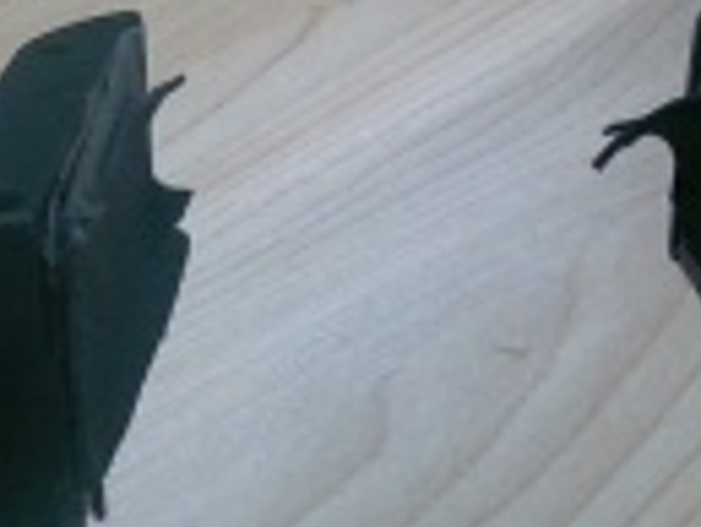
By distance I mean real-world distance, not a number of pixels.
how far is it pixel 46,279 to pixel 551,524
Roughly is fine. Looks like 18cm.
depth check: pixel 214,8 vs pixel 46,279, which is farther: Pixel 214,8 lies farther out.
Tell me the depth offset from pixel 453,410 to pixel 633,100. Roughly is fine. Pixel 633,100 sits 4cm further back.
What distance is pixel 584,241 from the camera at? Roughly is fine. About 27cm.
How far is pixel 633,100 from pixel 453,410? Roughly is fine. About 10cm apart.
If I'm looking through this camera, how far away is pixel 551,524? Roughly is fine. 24cm or so.
